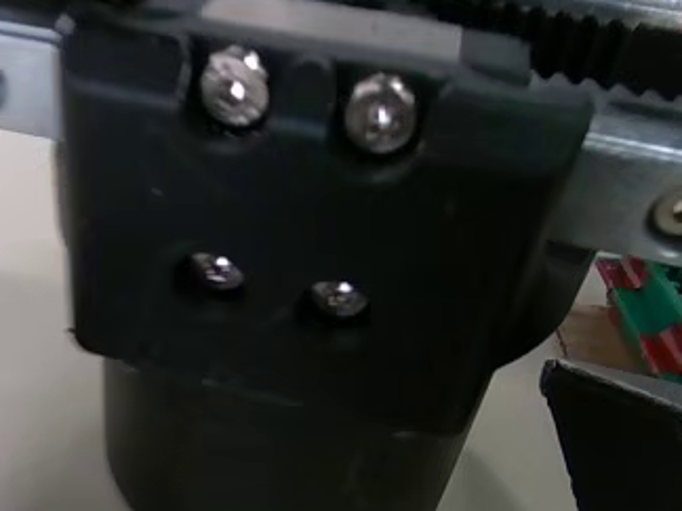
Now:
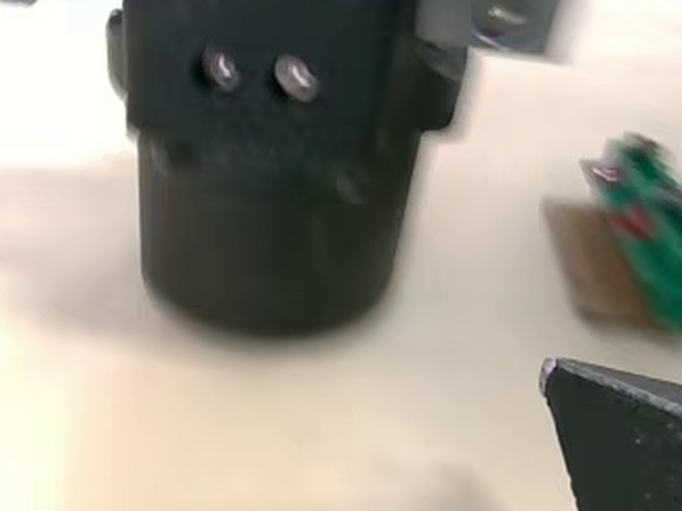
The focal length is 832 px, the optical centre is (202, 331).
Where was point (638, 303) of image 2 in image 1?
out of view
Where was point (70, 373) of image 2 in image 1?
out of view
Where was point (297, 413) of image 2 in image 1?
out of view
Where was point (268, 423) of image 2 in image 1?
out of view
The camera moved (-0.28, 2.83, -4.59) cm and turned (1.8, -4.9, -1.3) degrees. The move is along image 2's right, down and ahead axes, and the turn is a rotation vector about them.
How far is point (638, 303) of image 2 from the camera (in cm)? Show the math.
Same point in image 1: out of view, so can't triangulate
Estimated depth ≈ 16.0 cm
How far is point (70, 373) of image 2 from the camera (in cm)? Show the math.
Same point in image 1: out of view, so can't triangulate
Estimated depth ≈ 14.2 cm
